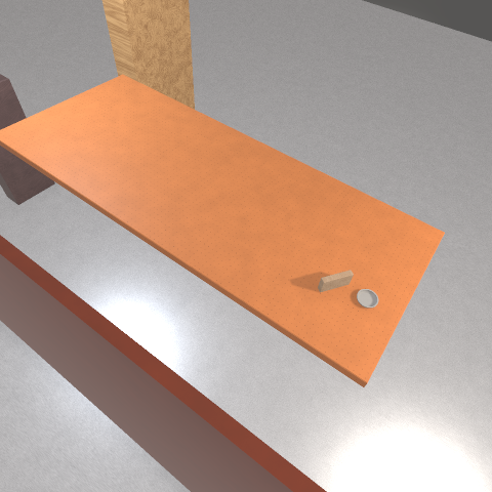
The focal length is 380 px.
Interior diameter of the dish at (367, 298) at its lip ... 5.0 cm
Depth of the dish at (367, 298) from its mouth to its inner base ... 0.8 cm
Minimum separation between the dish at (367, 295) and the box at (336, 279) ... 3.3 cm
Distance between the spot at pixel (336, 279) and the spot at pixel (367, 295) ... 10.3 cm
